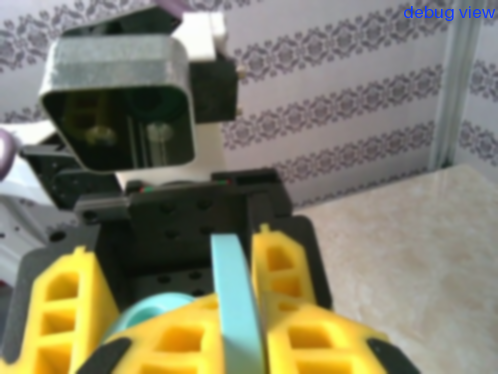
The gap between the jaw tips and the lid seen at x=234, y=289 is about 0.8 inches.
